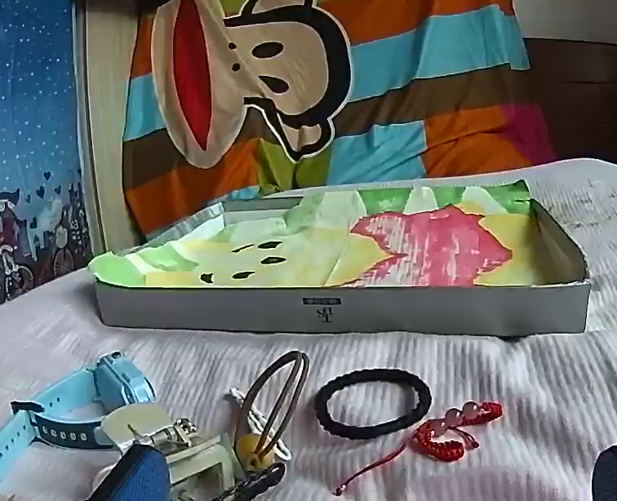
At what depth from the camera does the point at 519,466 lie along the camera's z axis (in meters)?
0.177

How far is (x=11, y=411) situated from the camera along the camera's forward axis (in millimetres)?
242

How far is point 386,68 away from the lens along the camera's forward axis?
60.27 inches

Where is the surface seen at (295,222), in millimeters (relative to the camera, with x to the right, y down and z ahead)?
(-15, -30, 540)

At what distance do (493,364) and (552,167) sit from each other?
42.7 centimetres

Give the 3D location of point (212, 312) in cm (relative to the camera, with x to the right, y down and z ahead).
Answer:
(-6.3, 4.0, 32.4)

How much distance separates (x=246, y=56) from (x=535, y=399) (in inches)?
61.27

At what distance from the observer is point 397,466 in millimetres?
196

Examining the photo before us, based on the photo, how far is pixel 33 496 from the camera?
0.607 ft

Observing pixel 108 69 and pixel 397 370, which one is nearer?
pixel 397 370

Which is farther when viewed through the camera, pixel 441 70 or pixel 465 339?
pixel 441 70

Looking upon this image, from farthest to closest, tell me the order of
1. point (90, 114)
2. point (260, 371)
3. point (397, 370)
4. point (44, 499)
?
point (90, 114) > point (260, 371) > point (397, 370) > point (44, 499)

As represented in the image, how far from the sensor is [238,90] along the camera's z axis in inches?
59.48

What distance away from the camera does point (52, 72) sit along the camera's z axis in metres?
1.139

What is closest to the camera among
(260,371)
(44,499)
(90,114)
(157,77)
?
(44,499)

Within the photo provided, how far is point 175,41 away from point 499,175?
1.298 m

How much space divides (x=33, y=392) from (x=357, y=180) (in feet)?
3.840

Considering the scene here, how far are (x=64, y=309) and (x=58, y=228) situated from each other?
93.7 cm

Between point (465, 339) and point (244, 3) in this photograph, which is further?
point (244, 3)

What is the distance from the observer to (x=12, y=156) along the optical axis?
101.3 centimetres

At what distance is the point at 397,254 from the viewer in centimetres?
44.3

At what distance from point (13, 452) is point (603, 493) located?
0.824ft

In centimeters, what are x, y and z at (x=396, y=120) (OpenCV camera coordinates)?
(25.6, -39.8, 147.0)
